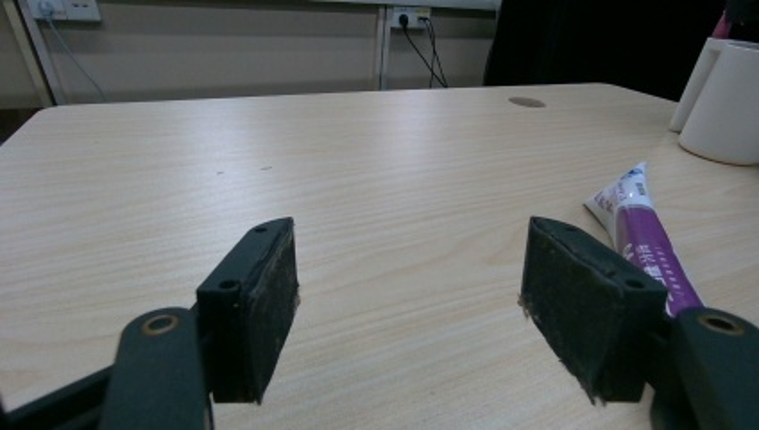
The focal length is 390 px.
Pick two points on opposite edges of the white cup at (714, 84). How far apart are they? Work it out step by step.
Physical size ~ 12.1 cm
Edge pixels: (714, 40), (714, 160)
Apparent size = 160 - 40 = 120 px
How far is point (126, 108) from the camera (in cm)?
39.2
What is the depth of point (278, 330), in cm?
8.4
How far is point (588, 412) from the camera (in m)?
0.140
